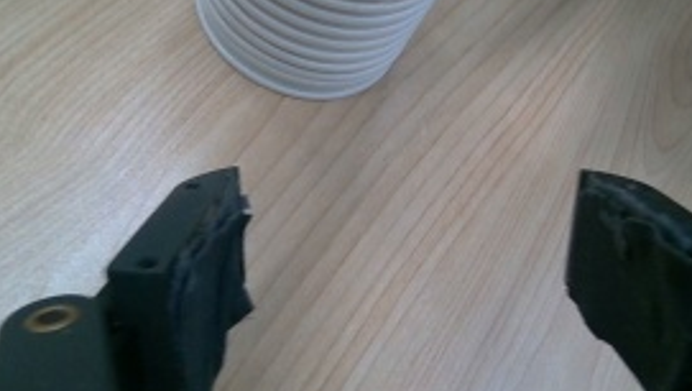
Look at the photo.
<question>For the surface at [3, 14] and the surface at [128, 256], which is farther from the camera?
(A) the surface at [3, 14]
(B) the surface at [128, 256]</question>
<answer>(A)</answer>
<question>For the surface at [67, 60] and the surface at [440, 111], which is farther from the camera?
(A) the surface at [67, 60]
(B) the surface at [440, 111]</question>
<answer>(B)</answer>
<question>For the surface at [34, 272] and the surface at [647, 198], which is farther from the camera?
(A) the surface at [647, 198]
(B) the surface at [34, 272]</question>
<answer>(B)</answer>
<question>2 inches: is the surface at [356, 8] farther than that from the camera?
(A) No
(B) Yes</question>
<answer>(B)</answer>
<question>What's the as-the-crow-flies distance from the surface at [356, 8] to the surface at [34, 272]?
(A) 2 inches
(B) 4 inches</question>
<answer>(B)</answer>
<question>What is the Euclidean distance between the surface at [440, 111] and the surface at [128, 256]?
(A) 10 inches
(B) 3 inches
(C) 6 inches</question>
<answer>(C)</answer>
<question>Find the real distance, not the image one, between the surface at [647, 198] and the surface at [67, 60].
(A) 6 inches
(B) 12 inches</question>
<answer>(A)</answer>
